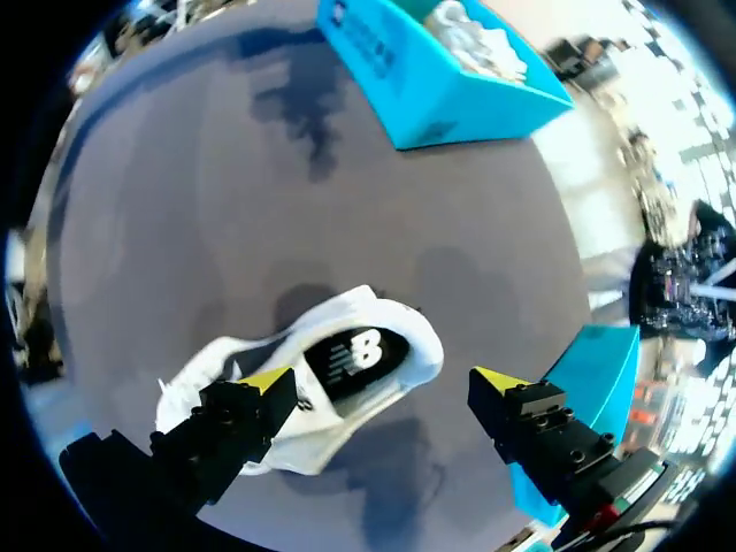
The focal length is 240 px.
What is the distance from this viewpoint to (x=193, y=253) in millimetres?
190

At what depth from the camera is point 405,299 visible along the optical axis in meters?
0.26

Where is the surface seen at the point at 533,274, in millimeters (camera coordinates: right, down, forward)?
(232, -13, 327)

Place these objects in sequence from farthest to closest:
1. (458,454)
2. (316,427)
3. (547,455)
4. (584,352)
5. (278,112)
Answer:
(584,352)
(458,454)
(278,112)
(316,427)
(547,455)

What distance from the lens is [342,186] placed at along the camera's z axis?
0.797 feet

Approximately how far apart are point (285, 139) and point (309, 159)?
0.136 ft

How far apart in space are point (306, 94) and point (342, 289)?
0.843ft

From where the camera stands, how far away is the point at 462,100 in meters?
0.18

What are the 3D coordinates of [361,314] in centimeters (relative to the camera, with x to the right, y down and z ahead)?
(-1.4, 2.0, 15.4)

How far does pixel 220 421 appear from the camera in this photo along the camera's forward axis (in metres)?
0.05

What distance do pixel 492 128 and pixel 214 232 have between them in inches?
14.73

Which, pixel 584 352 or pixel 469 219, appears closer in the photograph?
pixel 469 219

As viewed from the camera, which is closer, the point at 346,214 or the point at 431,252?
the point at 346,214

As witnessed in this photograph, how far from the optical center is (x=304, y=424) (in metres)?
0.13

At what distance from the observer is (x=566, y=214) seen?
0.38 metres

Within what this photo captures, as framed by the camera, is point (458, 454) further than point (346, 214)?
Yes

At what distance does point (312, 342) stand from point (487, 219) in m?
0.27

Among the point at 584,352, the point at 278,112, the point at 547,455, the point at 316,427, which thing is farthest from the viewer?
the point at 584,352

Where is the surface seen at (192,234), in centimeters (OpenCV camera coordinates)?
(-19.9, -5.1, 19.0)

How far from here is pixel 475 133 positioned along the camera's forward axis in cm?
27.6

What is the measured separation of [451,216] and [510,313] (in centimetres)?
15.8

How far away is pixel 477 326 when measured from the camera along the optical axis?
28.7cm

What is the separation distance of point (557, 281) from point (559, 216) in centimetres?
13.1
